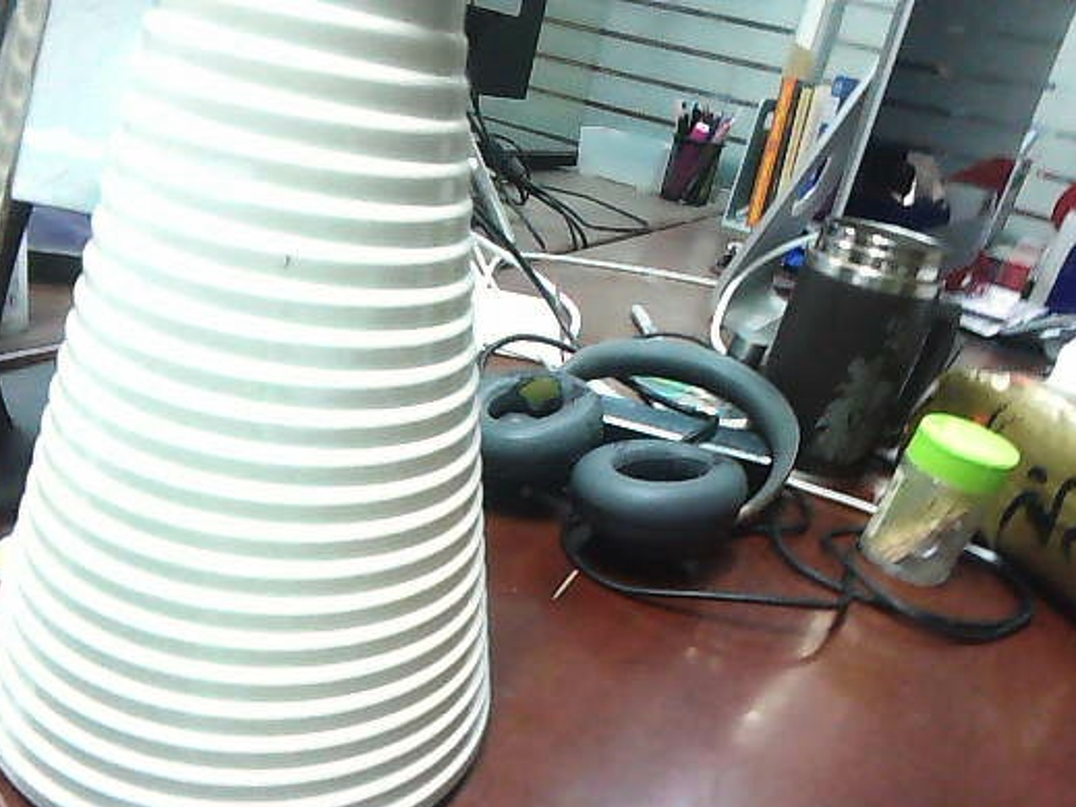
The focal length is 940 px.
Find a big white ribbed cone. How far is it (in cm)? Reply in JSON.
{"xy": [262, 459], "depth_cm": 23.6}
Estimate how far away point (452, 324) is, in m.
0.260
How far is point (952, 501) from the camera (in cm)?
48.3
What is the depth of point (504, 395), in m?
0.489
